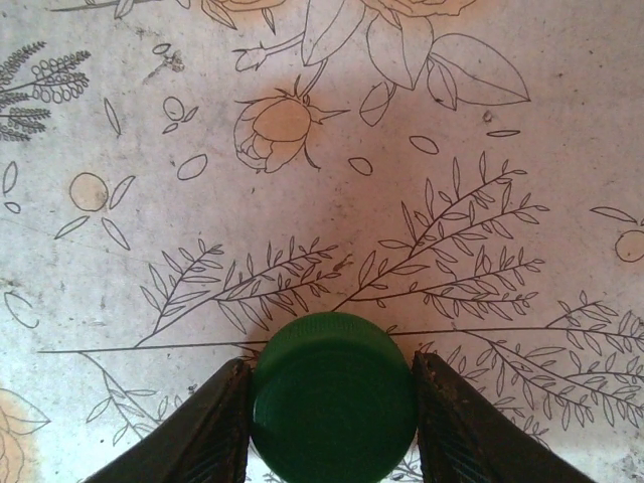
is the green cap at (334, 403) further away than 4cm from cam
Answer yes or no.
Yes.
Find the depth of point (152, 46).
Approximately 9cm.
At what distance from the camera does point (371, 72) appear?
Approximately 9cm.
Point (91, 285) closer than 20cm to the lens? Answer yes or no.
Yes.
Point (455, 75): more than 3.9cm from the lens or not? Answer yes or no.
Yes.
